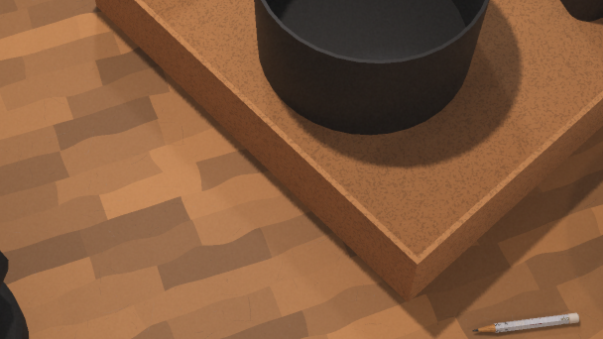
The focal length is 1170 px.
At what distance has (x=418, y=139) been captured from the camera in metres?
1.015

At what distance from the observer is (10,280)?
3.114 ft

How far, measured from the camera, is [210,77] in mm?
968

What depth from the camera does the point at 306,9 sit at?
1.075m

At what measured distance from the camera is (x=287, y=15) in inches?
42.17

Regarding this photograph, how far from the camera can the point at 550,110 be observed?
1031 mm

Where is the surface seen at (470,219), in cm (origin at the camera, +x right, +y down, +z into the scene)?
(13.1, 3.9, 90.4)

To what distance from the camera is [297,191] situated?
0.981 m

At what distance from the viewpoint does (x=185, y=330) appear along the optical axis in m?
0.930

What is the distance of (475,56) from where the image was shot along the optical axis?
1.057 m
